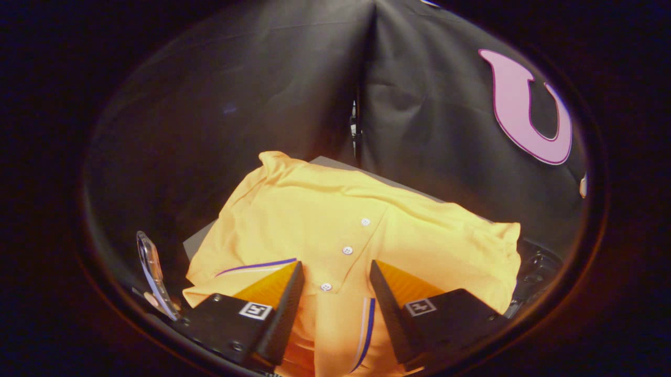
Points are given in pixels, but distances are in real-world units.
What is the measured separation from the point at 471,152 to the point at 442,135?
0.08 m

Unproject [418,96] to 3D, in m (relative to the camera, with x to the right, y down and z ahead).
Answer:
(0.167, -0.242, 0.278)

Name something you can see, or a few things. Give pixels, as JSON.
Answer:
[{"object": "yellow polo shirt", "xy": [335, 225]}]

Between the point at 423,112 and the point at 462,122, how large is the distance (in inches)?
3.63

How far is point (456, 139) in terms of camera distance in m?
0.29

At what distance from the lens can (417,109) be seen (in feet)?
1.01

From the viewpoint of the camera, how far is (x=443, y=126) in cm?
29.8

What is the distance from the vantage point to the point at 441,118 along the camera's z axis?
0.942 ft

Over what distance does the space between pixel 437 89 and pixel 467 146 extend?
0.513 ft

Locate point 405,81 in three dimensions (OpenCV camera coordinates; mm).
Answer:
(138, -274, 266)

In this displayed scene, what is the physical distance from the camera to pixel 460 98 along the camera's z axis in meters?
0.23

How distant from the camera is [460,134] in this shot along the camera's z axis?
282 millimetres

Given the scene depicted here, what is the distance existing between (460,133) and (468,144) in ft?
0.11

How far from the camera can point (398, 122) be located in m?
0.36

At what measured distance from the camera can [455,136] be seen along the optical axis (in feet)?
0.96
